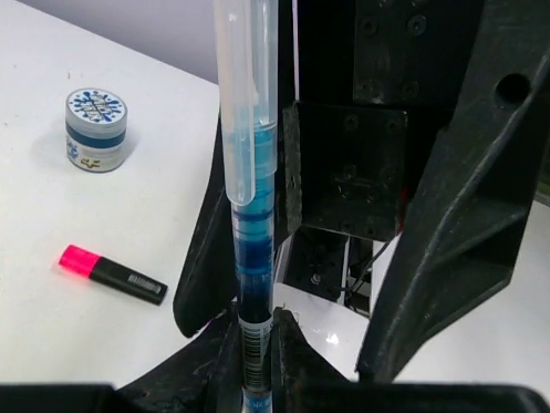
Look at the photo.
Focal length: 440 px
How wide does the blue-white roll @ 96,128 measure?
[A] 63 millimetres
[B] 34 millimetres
A
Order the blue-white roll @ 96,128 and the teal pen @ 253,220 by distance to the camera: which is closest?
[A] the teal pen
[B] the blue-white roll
A
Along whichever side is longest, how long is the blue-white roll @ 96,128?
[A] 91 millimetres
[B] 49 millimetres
A
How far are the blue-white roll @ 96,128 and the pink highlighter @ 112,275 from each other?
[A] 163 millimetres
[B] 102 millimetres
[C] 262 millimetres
A
